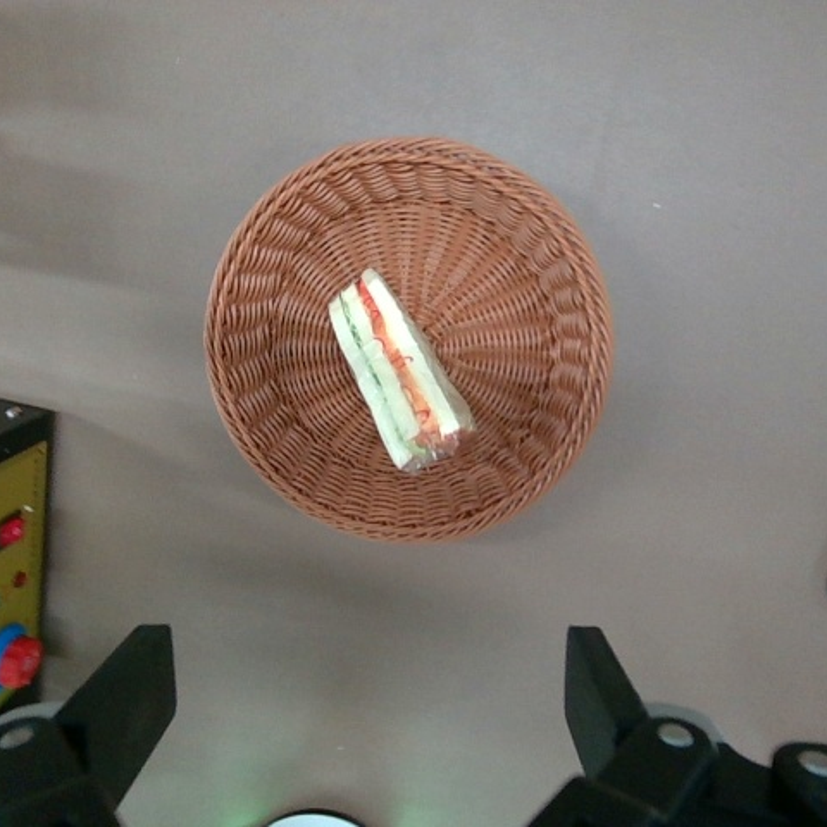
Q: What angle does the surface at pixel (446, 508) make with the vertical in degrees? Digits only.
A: 33
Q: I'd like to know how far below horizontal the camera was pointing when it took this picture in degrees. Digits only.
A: 74
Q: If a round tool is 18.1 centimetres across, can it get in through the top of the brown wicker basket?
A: yes
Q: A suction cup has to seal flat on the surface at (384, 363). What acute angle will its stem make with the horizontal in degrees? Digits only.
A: 48
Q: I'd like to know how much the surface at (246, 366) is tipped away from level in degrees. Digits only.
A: 60
